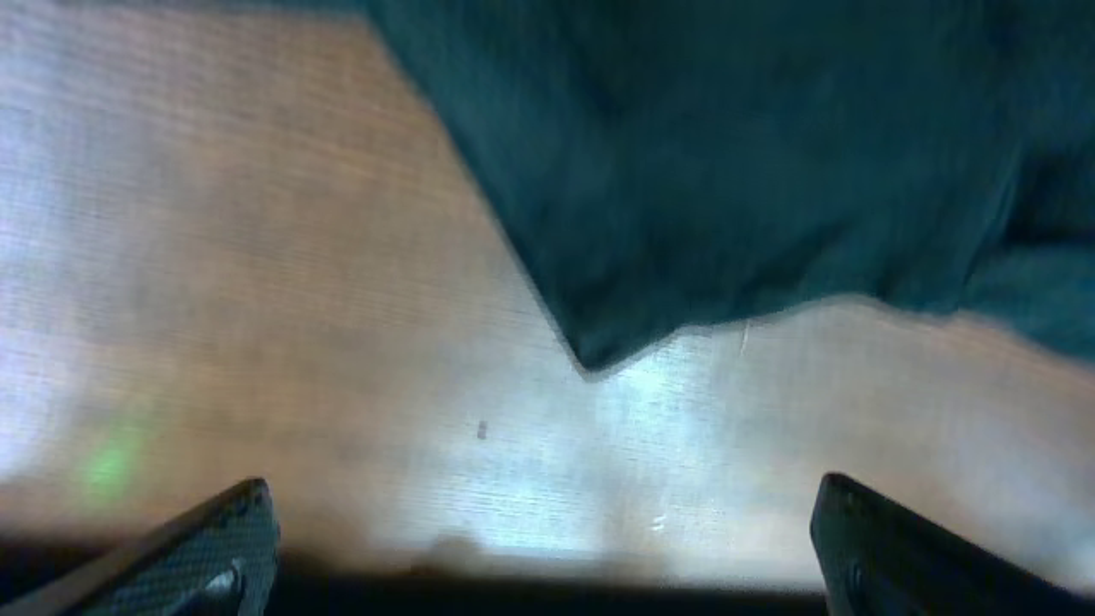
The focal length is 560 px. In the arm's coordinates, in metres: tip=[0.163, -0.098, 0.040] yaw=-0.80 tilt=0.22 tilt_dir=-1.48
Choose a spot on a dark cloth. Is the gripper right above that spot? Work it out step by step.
Dark cloth: at (746, 156)
Spot straight below the gripper: (510, 325)
Gap right in the image ≈ 0.053 m
Gap up in the image ≈ 0.042 m
Image right, in the arm's axes = (cos(yaw), sin(yaw)) = (cos(-0.80), sin(-0.80)) = (0.697, -0.717)
Image up, in the arm's axes = (-sin(yaw), cos(yaw)) = (0.717, 0.697)
Move = gap right · image right + gap up · image up = 0.053 · (0.697, -0.717) + 0.042 · (0.717, 0.697) = (0.067, -0.009) m
New position = tip + move = (0.163, -0.098) + (0.067, -0.009) = (0.230, -0.107) m
Length of the move = √(0.067² + (-0.009)²) = 0.068 m
Lined up (within 0.02 m)? 0.068 ≥ 0.02, so no
